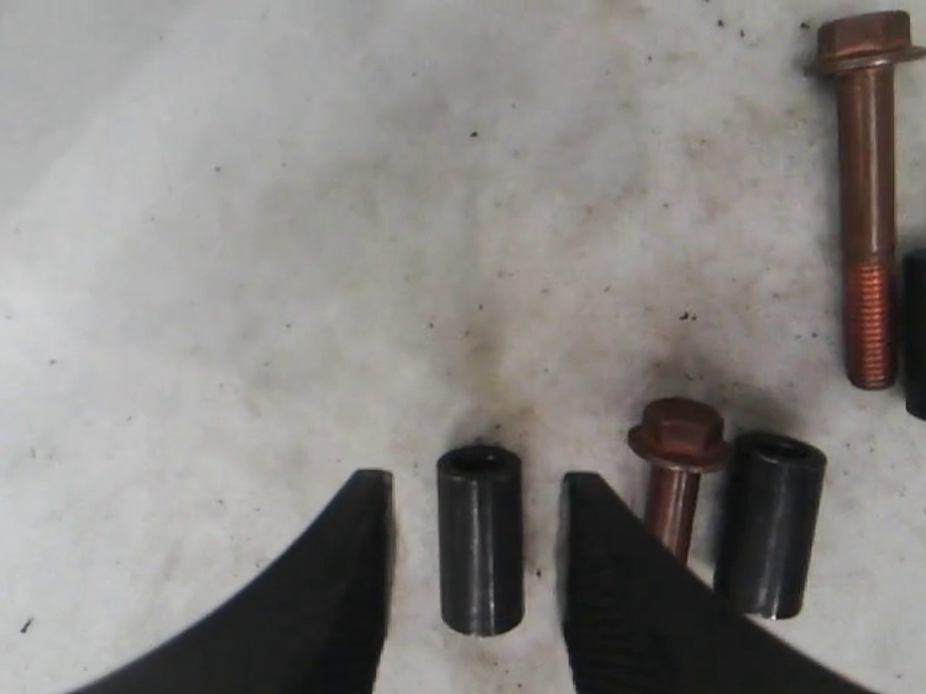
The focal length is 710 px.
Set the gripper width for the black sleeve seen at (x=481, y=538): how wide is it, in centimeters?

1.7 centimeters

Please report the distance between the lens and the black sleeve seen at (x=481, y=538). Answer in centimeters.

14.2 centimeters

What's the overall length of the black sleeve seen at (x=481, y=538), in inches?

1.5 inches

